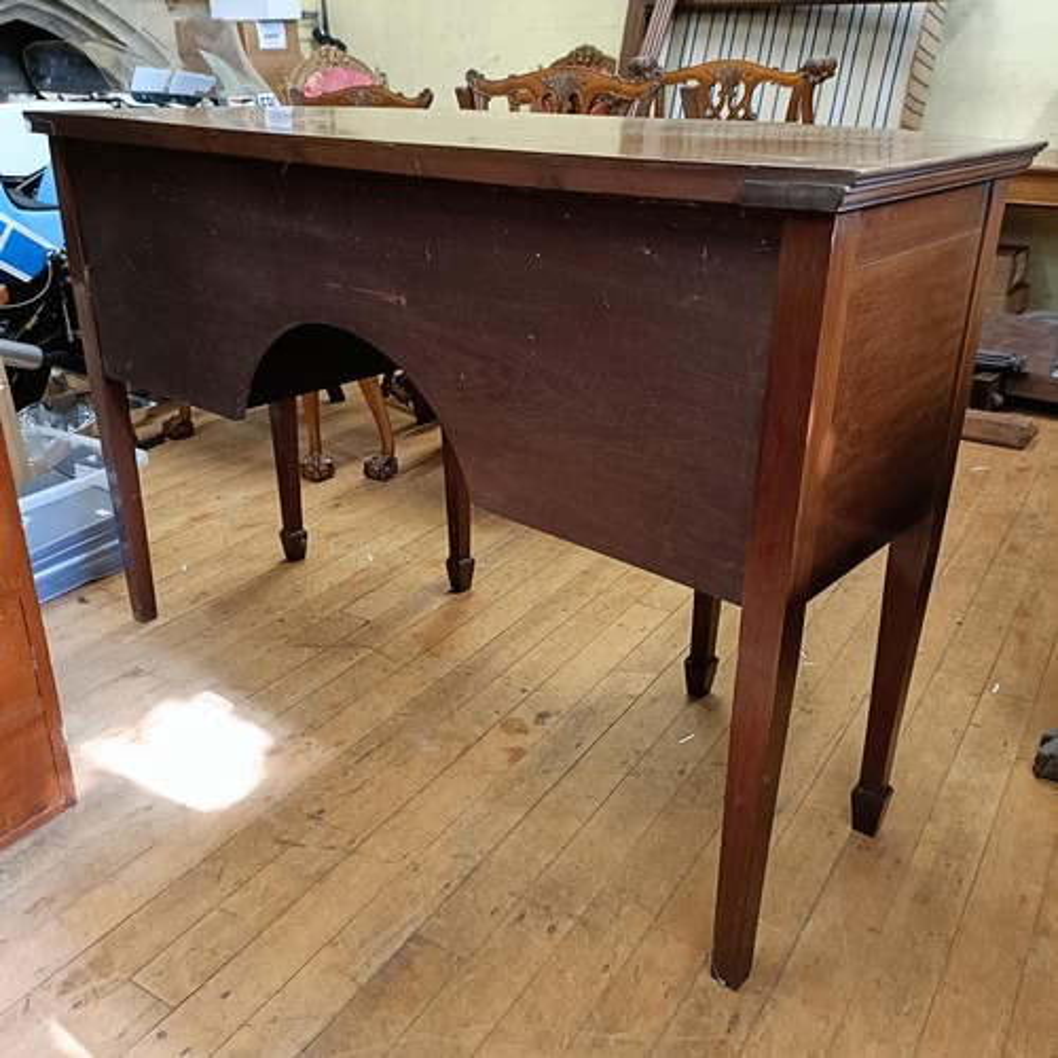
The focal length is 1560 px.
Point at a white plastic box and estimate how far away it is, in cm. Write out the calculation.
Position in the image: (68, 513)
Endpoints: (64, 432), (73, 587)
Size in pixels = sqrt((73 - 64)^2 + (587 - 432)^2) = 155 px
Actual size ≈ 29.2 cm
Distance = focal length * actual size / size in pixels = 1560 * 29.2 / 155 = 293.9 cm
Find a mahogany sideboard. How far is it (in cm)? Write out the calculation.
Position in the image: (582, 345)
Endpoints: (32, 117), (946, 472)
Size in pixels = sqrt((946 - 32)^2 + (472 - 117)^2) = 981 px
Actual size ≈ 122.6 cm
Distance = focal length * actual size / size in pixels = 1560 * 122.6 / 981 = 195.0 cm
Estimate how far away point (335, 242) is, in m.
2.12
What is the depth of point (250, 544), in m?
3.07
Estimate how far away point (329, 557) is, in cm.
302.4
